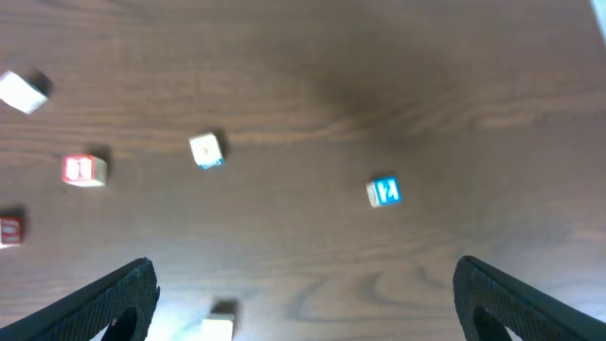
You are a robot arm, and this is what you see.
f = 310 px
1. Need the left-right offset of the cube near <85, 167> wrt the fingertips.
About 25 centimetres to the left.
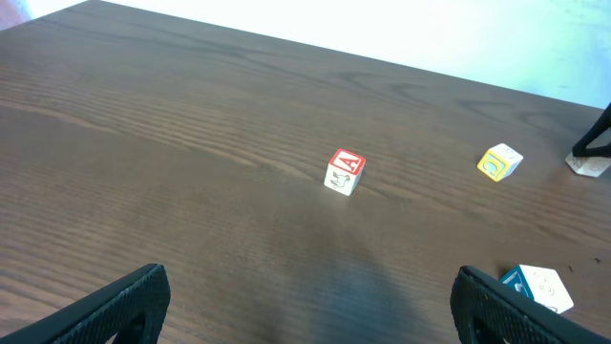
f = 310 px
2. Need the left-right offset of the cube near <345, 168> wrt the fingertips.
About 4 centimetres to the right.
